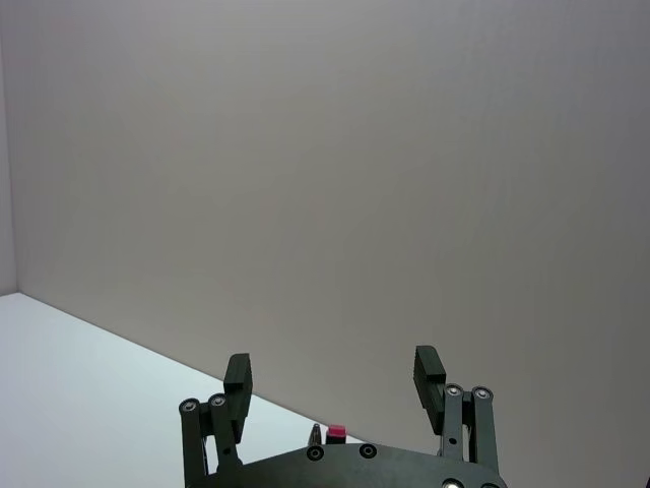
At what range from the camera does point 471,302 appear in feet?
1.282

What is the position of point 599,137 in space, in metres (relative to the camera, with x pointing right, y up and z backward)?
(0.226, 0.087, -0.323)

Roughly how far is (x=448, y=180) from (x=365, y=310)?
16.5 centimetres

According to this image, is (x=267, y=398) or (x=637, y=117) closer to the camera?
(x=637, y=117)

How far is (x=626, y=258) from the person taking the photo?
0.328 m

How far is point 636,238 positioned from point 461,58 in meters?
0.211

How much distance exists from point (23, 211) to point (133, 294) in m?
0.278

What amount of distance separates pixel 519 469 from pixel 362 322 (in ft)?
0.694

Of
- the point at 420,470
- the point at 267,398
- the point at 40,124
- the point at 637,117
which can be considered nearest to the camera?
the point at 420,470

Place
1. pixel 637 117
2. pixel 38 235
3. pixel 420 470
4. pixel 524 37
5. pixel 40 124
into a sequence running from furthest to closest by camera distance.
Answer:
pixel 38 235
pixel 40 124
pixel 524 37
pixel 637 117
pixel 420 470

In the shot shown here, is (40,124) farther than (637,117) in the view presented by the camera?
Yes

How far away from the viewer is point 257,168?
0.470 metres

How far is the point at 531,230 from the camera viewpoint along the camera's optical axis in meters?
0.357

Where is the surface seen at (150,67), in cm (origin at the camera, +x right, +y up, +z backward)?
(-21.5, 22.2, -49.8)

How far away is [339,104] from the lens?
0.416 metres

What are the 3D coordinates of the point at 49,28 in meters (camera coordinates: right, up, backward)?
(-0.386, 0.305, -0.560)

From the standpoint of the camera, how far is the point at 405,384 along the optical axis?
437mm

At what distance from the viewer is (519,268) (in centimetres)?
36.6

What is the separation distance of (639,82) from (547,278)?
0.168 m

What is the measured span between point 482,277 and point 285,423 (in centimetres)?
29.0

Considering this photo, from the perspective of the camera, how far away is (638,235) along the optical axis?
32.2 centimetres

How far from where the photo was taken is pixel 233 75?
0.456 m
